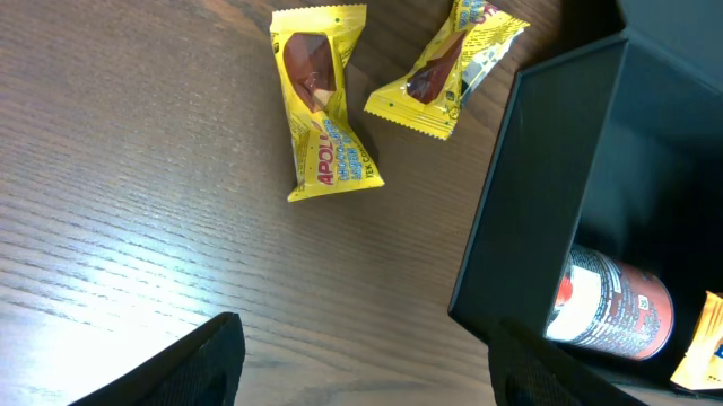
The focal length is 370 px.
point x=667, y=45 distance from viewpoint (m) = 0.193
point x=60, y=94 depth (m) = 0.184
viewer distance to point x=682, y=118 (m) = 0.250
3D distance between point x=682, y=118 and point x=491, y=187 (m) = 0.139
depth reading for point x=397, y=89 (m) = 0.213
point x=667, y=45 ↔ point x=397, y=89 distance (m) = 0.144
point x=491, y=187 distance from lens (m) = 0.255
